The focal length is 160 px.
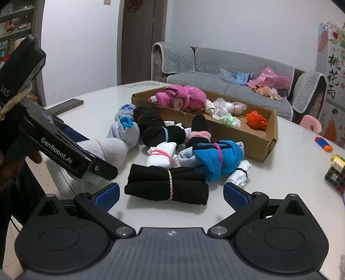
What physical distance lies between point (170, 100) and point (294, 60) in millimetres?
1734

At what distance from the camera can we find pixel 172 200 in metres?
0.17

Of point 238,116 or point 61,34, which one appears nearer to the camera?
point 238,116

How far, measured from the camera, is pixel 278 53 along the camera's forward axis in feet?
3.97

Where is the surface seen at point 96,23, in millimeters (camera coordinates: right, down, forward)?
(-745, -1209, 1083)

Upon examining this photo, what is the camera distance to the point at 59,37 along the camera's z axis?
87.7 centimetres

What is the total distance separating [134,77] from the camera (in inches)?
93.68

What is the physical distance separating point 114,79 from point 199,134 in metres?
1.69

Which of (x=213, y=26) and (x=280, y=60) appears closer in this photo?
(x=280, y=60)

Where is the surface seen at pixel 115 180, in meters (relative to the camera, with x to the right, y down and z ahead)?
(-0.074, 0.043, 0.195)

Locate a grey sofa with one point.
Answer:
(210, 62)

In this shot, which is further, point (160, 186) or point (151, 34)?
point (151, 34)

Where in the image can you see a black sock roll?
(167,185)

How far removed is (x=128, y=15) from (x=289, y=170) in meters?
2.82

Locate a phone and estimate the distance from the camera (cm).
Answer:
(68, 105), 42.2 cm

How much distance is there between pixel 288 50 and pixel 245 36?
52.1cm

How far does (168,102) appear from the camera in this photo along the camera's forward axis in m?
0.33

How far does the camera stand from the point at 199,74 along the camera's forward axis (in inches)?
62.52

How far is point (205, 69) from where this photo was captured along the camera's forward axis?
1678 millimetres

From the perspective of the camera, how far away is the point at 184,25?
5.476 ft
